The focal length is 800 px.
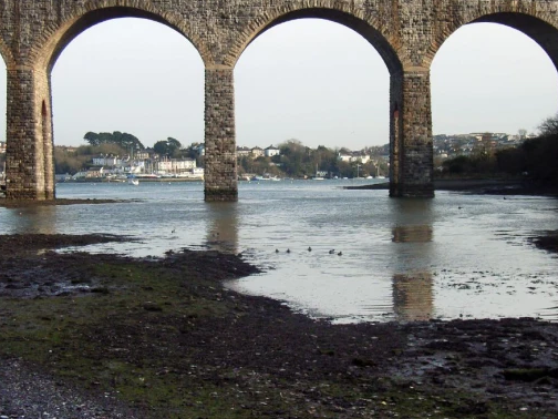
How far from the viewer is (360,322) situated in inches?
281

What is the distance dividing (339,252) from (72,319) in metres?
7.31

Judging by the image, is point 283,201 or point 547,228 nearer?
point 547,228

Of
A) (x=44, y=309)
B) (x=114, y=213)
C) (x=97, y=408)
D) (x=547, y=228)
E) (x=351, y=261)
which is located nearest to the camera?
(x=97, y=408)

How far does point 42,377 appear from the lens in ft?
14.8

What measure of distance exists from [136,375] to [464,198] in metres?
31.1

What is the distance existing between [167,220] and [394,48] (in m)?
13.0

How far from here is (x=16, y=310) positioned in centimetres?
680

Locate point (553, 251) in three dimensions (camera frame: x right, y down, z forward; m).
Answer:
(4.50, 0.68, 13.03)

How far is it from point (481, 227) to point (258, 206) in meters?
13.5

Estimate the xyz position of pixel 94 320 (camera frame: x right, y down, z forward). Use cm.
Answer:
(-150, 91, 659)

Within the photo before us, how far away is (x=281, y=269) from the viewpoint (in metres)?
11.2

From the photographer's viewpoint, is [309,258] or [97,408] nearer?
[97,408]

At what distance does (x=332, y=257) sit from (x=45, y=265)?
174 inches

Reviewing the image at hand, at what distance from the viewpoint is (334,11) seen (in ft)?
99.9

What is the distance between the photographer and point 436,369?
5.26 m

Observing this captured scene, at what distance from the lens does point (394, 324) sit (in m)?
6.98

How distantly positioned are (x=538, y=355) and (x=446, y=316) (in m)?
1.79

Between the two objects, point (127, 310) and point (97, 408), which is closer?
point (97, 408)

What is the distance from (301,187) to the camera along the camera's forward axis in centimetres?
7527

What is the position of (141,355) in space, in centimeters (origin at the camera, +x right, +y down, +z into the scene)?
(-91, 96, 536)

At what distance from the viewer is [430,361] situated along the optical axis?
5483 millimetres

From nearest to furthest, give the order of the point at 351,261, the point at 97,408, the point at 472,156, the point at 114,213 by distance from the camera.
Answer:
the point at 97,408 < the point at 351,261 < the point at 114,213 < the point at 472,156
